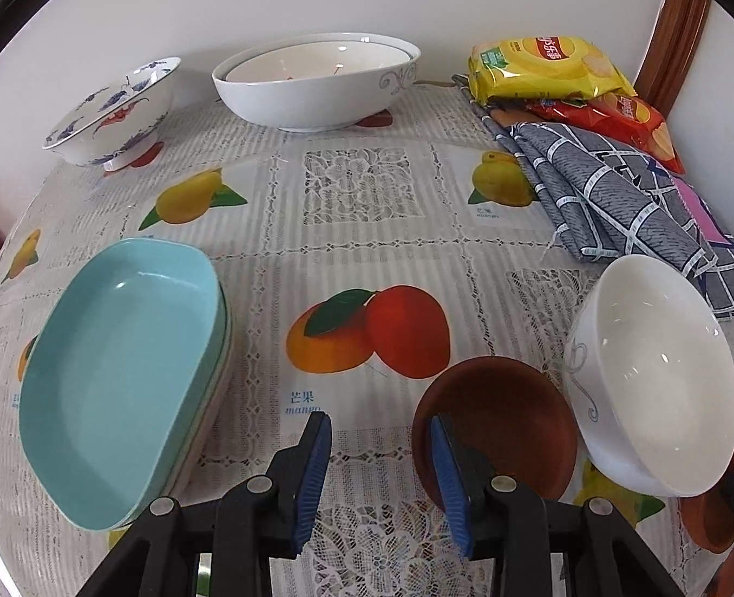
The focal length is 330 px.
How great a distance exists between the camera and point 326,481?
13.0 cm

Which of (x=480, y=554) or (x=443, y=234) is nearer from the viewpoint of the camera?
(x=480, y=554)

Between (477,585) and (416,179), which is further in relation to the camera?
(416,179)

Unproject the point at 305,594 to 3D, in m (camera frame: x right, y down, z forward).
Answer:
(-0.029, 0.126, 0.100)

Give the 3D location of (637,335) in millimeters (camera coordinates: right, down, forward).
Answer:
(154, 16, 143)

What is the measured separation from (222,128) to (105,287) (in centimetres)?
21.6

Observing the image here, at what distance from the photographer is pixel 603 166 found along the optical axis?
0.172 metres

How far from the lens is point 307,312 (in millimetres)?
175

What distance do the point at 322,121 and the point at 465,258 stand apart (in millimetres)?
165

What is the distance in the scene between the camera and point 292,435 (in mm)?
141

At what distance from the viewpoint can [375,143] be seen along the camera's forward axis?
25.6 centimetres

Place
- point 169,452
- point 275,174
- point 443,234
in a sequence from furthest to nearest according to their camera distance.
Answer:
point 275,174 → point 443,234 → point 169,452

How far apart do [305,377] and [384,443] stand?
49mm

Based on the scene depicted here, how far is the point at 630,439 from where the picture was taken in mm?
81

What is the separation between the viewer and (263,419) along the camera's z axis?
14.5cm

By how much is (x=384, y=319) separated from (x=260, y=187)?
0.462ft

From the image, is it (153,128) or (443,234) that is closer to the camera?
(443,234)

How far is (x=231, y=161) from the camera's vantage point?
0.252 metres

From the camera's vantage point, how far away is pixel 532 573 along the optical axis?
1.61 inches

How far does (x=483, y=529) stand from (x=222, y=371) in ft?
0.362

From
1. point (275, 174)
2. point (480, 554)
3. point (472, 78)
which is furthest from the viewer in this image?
point (472, 78)

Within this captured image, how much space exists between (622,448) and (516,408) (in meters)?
0.052

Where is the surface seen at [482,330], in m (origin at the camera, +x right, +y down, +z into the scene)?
(0.061, 0.016, 0.170)
